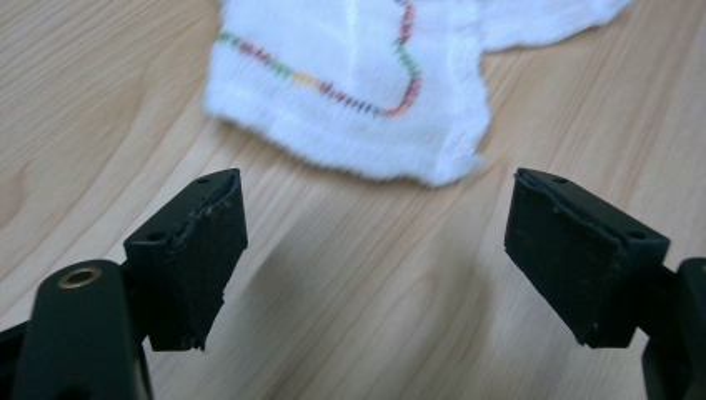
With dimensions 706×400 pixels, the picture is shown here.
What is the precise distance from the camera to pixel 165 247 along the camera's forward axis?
6.4 cm

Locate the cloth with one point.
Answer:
(350,92)

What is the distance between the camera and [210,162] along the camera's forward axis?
125 millimetres

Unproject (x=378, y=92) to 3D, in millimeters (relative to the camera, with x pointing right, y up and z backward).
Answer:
(10, 41, -138)

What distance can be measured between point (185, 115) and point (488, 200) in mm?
112

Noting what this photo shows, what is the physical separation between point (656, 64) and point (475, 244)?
0.383ft

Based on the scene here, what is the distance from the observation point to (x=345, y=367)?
0.10m

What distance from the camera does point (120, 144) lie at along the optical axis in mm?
127

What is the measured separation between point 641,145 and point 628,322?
93 mm

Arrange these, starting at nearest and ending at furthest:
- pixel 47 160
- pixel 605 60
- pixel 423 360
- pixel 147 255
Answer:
pixel 147 255, pixel 423 360, pixel 47 160, pixel 605 60

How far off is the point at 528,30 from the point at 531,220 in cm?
10.7

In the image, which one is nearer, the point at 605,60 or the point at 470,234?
the point at 470,234

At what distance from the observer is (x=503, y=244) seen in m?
0.11

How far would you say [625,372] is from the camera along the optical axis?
0.10 meters

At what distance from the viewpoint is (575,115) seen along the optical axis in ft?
0.45

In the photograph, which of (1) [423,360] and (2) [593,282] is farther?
(1) [423,360]

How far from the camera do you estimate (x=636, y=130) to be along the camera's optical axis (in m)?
0.14

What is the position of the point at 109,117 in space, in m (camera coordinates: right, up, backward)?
(-0.089, 0.030, -0.131)
